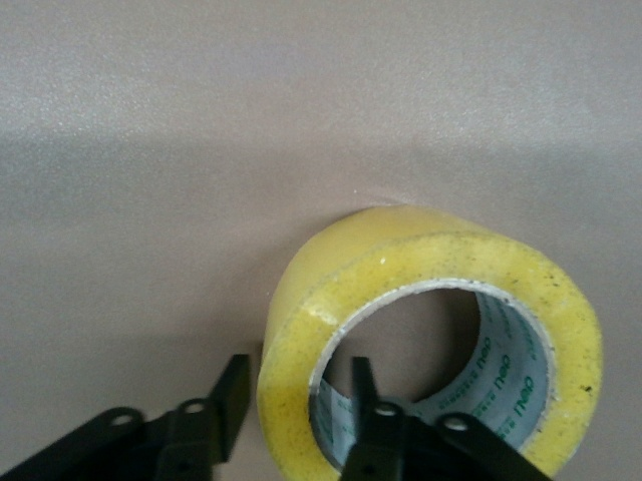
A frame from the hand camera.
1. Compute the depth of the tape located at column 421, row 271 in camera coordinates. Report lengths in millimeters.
About 104 millimeters
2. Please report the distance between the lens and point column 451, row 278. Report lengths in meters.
About 0.106 meters
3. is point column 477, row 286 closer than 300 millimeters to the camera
Yes
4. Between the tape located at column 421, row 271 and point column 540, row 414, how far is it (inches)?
About 2.7 inches
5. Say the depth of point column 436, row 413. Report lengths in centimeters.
About 16.1 centimeters
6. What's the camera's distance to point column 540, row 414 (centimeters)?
About 12.5 centimeters
